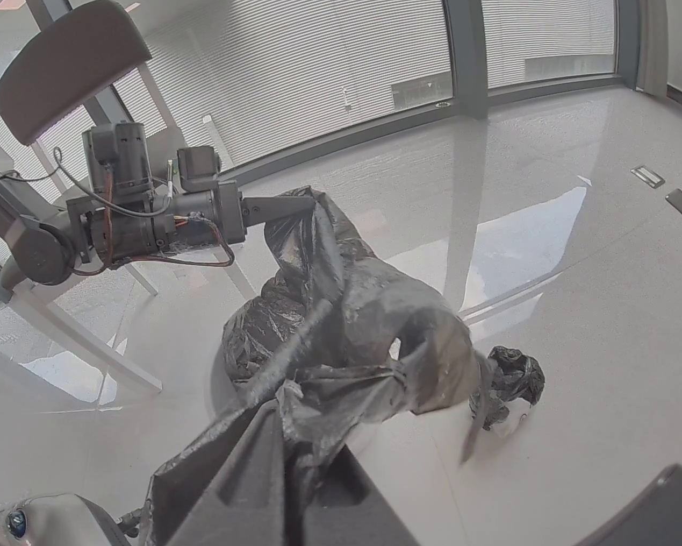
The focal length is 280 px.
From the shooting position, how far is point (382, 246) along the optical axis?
29.33 inches

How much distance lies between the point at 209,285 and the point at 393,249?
0.536 m

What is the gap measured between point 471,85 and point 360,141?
1.854ft

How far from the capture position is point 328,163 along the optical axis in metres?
1.095

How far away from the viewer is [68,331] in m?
0.359

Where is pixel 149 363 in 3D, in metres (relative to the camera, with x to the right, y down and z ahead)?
(-0.499, 0.253, 0.614)

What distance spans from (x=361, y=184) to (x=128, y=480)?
1077 mm

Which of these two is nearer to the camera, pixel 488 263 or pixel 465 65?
pixel 488 263

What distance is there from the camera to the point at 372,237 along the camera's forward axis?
2.556ft

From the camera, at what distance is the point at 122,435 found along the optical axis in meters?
0.484

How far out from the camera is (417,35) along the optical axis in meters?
0.946

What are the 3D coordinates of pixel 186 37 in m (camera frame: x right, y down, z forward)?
(-0.536, -0.880, 0.718)

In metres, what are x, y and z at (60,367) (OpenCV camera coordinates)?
(-0.945, 0.354, 0.633)

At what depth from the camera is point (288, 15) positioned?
0.781 m

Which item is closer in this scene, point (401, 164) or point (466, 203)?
point (466, 203)

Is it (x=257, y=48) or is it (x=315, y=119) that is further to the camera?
(x=315, y=119)

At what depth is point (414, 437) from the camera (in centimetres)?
43.9

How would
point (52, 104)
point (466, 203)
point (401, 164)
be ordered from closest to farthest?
point (52, 104), point (466, 203), point (401, 164)

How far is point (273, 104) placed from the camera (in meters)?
0.997

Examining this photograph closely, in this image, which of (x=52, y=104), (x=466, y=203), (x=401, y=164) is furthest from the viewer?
(x=401, y=164)

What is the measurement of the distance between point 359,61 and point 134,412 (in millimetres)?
1426

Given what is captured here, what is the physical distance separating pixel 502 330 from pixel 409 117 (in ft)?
3.203

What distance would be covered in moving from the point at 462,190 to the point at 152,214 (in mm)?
849
